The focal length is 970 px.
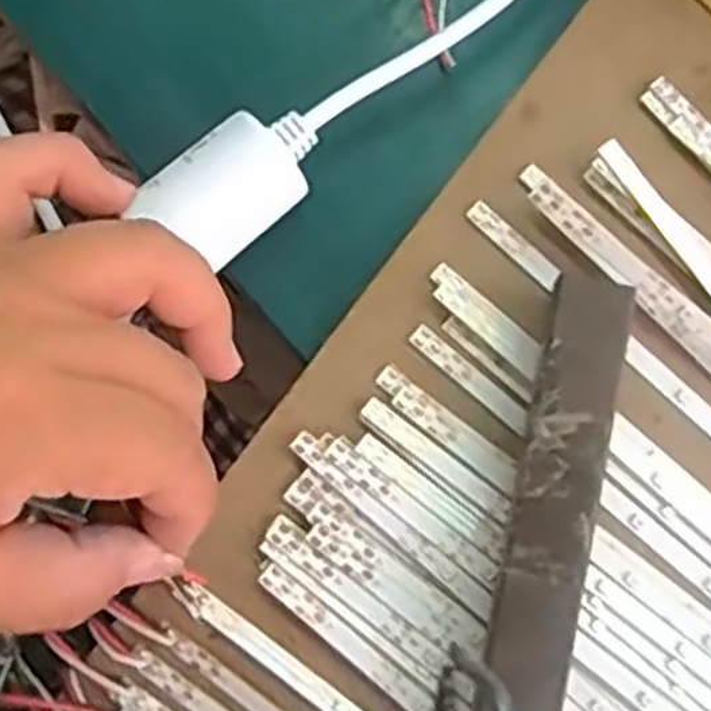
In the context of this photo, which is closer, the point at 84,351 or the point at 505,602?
the point at 84,351

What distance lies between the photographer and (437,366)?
0.26 metres

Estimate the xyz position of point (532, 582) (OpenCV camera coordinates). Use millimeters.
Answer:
(44, 55, 237)

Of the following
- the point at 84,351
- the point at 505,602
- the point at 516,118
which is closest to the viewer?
the point at 84,351

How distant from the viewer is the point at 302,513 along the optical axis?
257mm

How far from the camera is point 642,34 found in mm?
275

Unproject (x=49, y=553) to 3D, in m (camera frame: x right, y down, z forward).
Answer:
(-0.066, 0.043, 0.216)

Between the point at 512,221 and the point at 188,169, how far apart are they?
0.09 meters

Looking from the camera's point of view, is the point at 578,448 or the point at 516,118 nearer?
the point at 578,448

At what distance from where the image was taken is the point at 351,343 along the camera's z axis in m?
0.26

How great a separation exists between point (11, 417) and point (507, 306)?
0.13 meters

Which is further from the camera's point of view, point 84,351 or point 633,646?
point 633,646

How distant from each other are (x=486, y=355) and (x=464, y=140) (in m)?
0.06

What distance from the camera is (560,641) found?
235 millimetres

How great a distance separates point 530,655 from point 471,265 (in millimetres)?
102

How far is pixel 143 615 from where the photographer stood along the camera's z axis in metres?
0.26

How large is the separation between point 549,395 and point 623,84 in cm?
9.9

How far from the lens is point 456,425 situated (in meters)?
0.26

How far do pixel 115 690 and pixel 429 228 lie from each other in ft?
0.48

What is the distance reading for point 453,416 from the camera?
26.0 cm

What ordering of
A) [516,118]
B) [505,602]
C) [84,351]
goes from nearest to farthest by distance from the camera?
[84,351], [505,602], [516,118]

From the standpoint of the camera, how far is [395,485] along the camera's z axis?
254mm

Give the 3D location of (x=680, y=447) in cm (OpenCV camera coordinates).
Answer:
(8.9, 2.5, 26.1)
